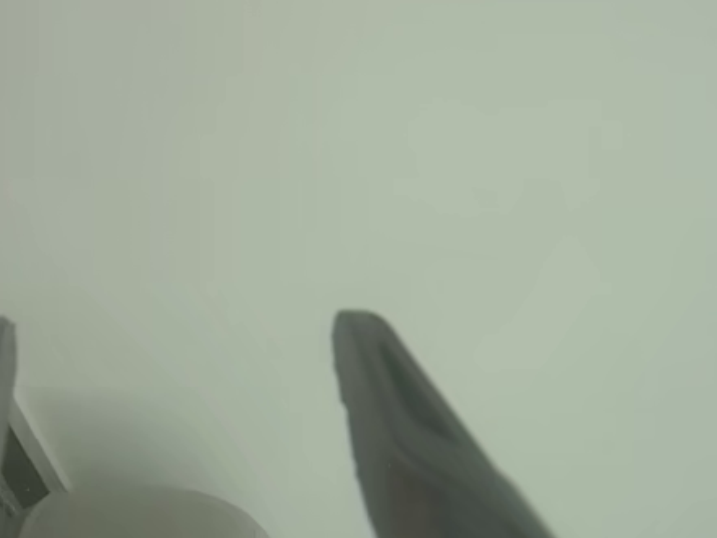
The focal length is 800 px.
The depth of point (683, 231) is 68.2 cm.
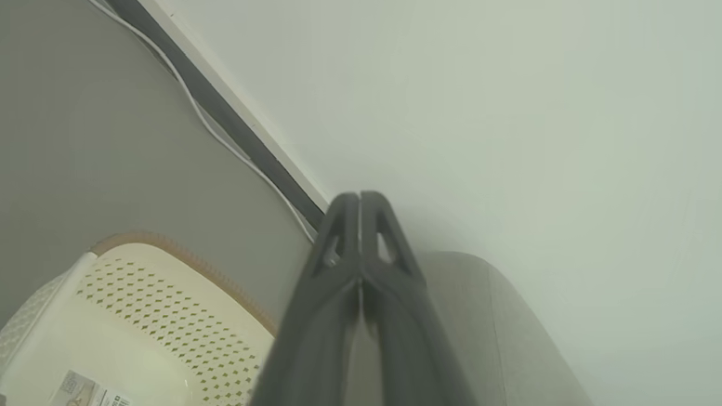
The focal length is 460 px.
The depth of point (65, 224) is 50.2 cm.
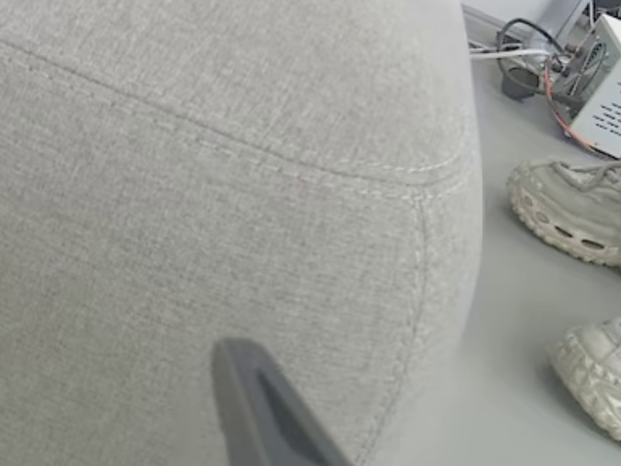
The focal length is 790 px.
The depth of point (378, 405) is 26.8 cm.
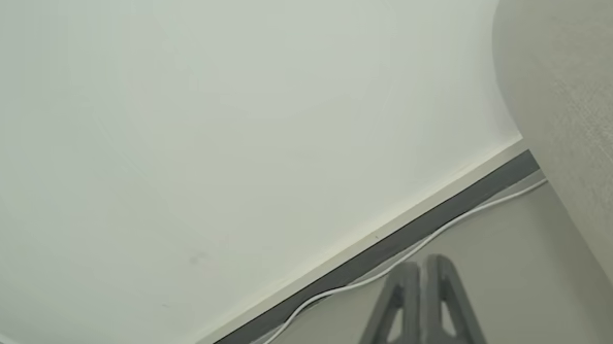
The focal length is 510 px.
The depth of point (565, 158) is 29.3 cm.
